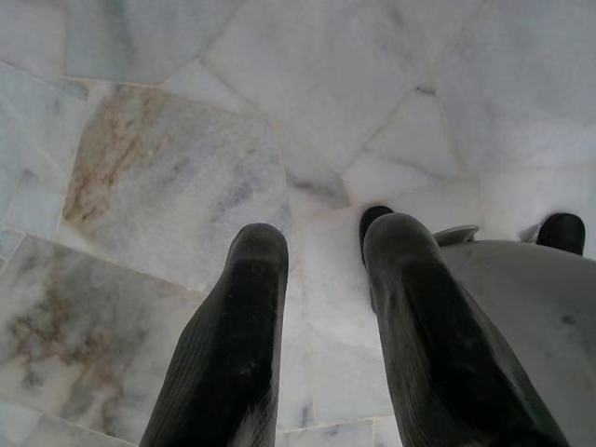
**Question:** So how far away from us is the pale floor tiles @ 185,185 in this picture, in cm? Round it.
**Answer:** Roughly 67 cm.

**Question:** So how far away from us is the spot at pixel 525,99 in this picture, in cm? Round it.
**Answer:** Roughly 63 cm.

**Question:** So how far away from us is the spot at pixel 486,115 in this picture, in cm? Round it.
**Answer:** Roughly 63 cm.

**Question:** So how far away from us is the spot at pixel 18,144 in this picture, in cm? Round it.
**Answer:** Roughly 69 cm.

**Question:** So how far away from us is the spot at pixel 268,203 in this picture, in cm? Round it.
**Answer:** Roughly 66 cm.

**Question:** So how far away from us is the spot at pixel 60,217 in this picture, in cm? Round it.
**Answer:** Roughly 69 cm.

